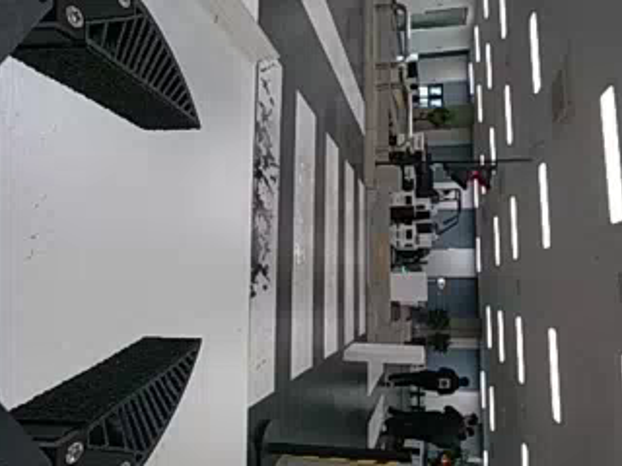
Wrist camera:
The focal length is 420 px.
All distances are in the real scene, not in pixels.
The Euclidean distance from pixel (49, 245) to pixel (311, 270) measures 3.4 m.
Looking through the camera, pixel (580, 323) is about 4.5 m away.
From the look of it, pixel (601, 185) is 3.9 m from the camera.
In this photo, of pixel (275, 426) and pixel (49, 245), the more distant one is pixel (275, 426).
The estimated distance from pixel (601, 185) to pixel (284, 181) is 3.2 m.
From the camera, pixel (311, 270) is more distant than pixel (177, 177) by 3.2 m.
